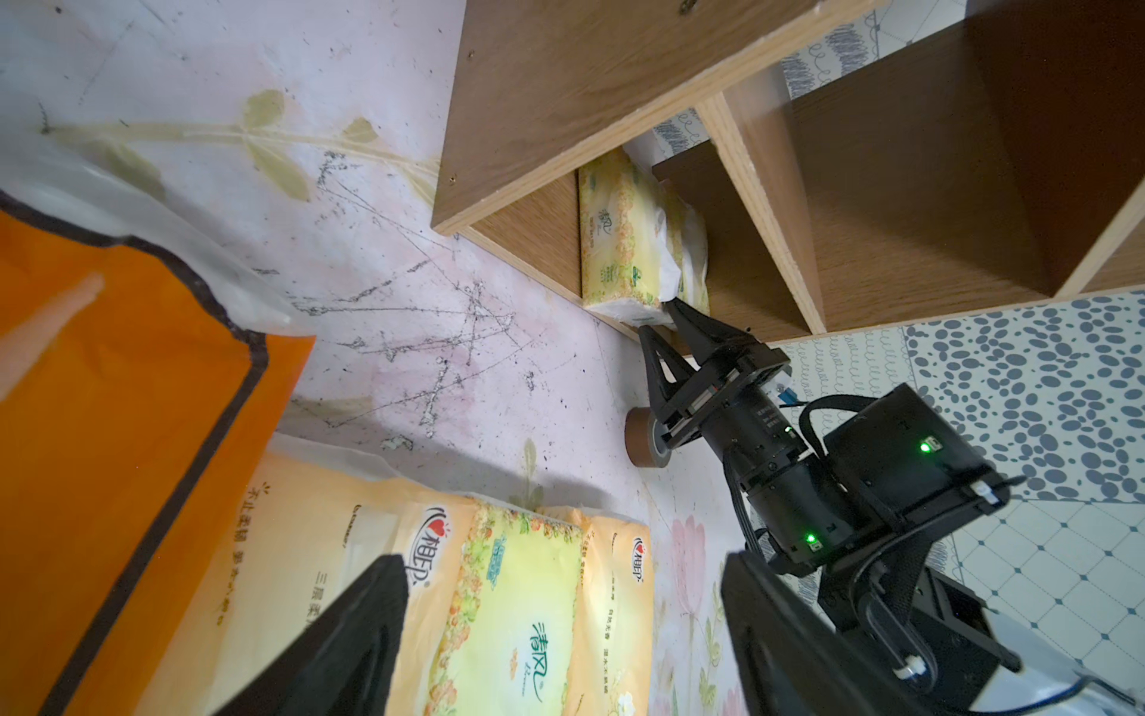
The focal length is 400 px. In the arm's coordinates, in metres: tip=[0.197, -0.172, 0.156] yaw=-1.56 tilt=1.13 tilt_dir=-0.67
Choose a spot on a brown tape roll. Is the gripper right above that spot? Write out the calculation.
Brown tape roll: pixel (644, 438)
Spot straight below the gripper: (366, 544)
Offset right in the image ≈ 0.273 m
Offset up in the image ≈ 0.059 m
Image right, in the arm's axes = (cos(yaw), sin(yaw)) = (cos(-1.56), sin(-1.56)) = (0.011, -1.000)
Image up, in the arm's axes = (-sin(yaw), cos(yaw)) = (1.000, 0.011)
Move = offset right * image right + offset up * image up = 0.273 * (0.011, -1.000) + 0.059 * (1.000, 0.011) = (0.062, -0.272) m
New position = tip + move = (0.197, -0.172) + (0.062, -0.272) = (0.259, -0.444) m
Length of the move = sqrt(0.062^2 + (-0.272)^2) = 0.279 m
Lined up (within 0.02 m)? 0.279 >= 0.02, so no
